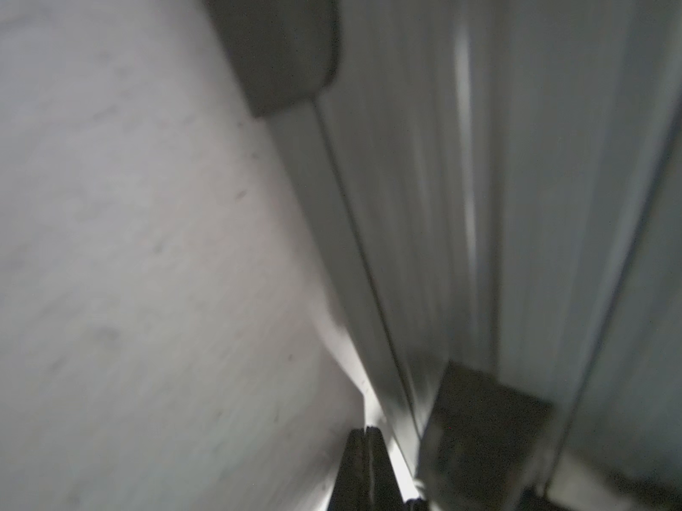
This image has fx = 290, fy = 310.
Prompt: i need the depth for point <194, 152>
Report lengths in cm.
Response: Along the camera's viewing axis, point <194, 152> is 4.4cm out.

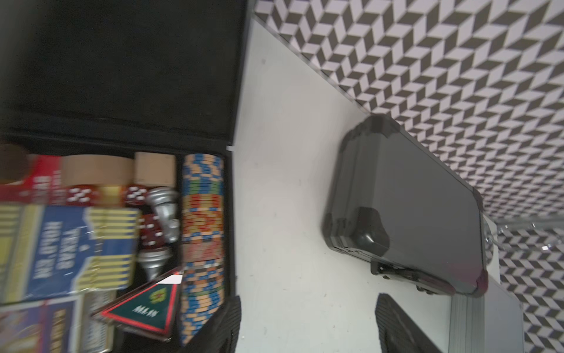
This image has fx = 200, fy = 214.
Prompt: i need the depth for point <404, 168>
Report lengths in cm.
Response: Along the camera's viewing axis, point <404, 168> is 31.4cm out.

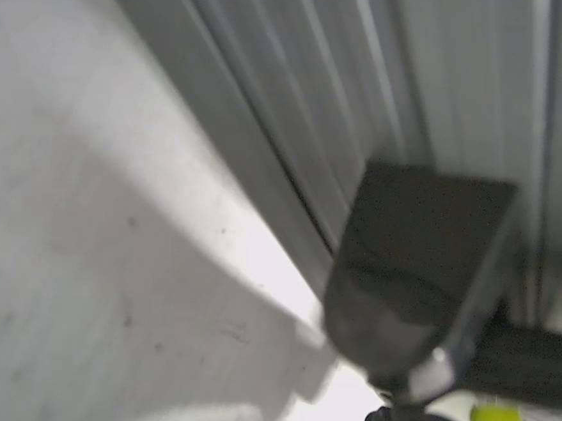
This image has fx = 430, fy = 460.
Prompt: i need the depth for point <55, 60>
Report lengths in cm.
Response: Along the camera's viewing axis, point <55, 60> is 4.7cm out.

